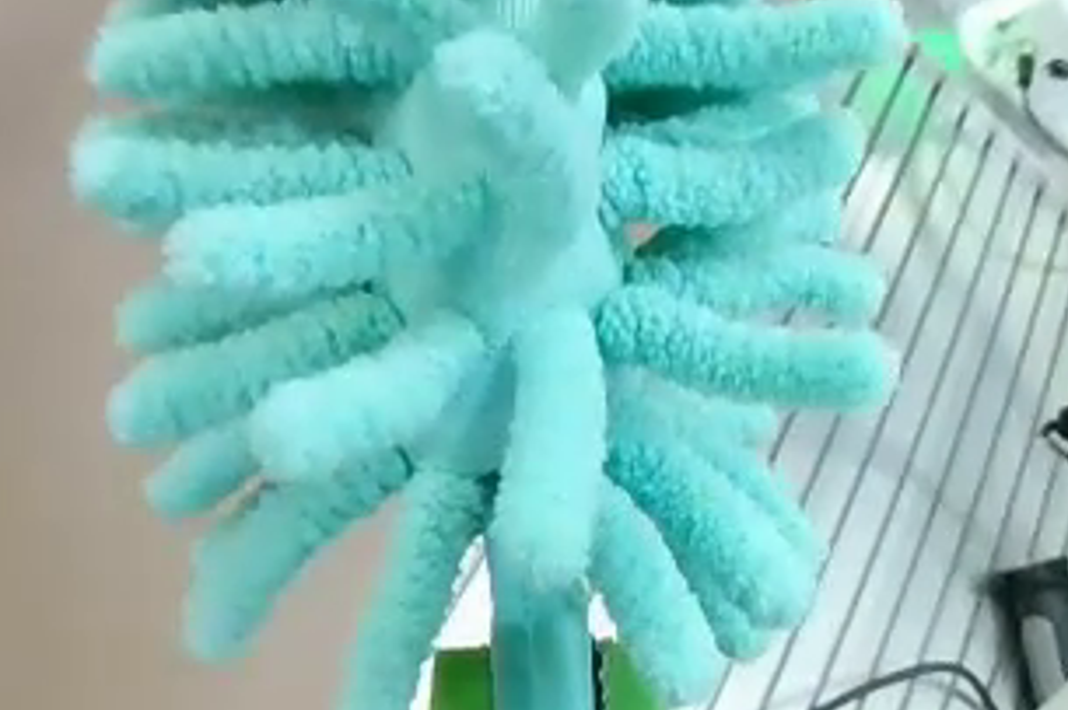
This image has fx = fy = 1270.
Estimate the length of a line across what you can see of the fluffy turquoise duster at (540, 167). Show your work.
Actual size ≈ 7.0 cm
Opposite edges: (75, 167), (852, 167)
Size in pixels = 852 - 75 = 777 px
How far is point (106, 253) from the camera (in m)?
0.412
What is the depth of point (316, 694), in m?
0.406
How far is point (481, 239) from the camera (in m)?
0.099
